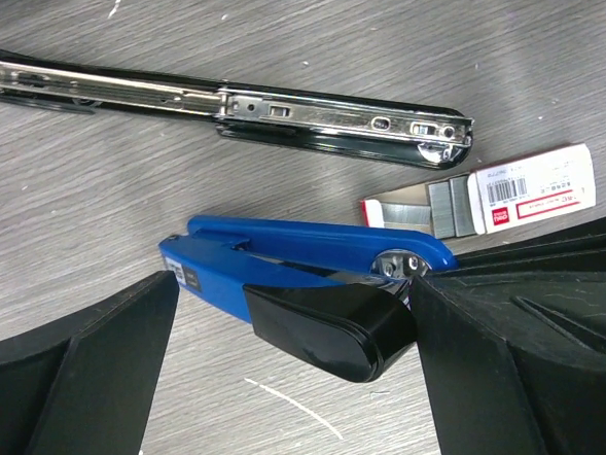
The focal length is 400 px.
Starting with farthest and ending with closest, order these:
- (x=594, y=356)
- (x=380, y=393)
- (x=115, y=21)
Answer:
(x=380, y=393) → (x=115, y=21) → (x=594, y=356)

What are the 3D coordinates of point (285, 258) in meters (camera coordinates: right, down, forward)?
(-0.009, 0.015, 0.195)

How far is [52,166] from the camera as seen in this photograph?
0.244 meters

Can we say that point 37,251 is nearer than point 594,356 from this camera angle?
No

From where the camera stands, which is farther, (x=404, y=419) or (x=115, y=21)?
(x=404, y=419)

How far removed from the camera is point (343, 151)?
0.241 m

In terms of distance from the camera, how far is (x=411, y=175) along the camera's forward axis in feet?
0.827

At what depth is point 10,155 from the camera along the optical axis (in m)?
0.242

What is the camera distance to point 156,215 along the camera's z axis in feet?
0.821

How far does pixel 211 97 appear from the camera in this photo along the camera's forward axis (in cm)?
21.7

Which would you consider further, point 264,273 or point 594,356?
point 264,273

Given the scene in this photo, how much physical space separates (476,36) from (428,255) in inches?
6.28

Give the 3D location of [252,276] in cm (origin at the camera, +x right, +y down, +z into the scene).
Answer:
(-2.0, 2.0, 16.2)

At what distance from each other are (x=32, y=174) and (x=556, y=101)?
1.066 feet

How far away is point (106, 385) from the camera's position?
93 mm

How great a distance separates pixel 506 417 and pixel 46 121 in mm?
272

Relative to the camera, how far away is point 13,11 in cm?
23.1

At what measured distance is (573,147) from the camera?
0.794 feet

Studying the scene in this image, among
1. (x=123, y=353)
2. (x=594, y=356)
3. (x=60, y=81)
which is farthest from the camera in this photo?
(x=60, y=81)

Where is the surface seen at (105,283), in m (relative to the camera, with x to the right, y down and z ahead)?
(-0.127, 0.036, 0.255)

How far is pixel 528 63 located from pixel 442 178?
0.280 feet

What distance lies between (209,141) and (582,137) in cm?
23.1

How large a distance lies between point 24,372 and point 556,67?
11.62 inches
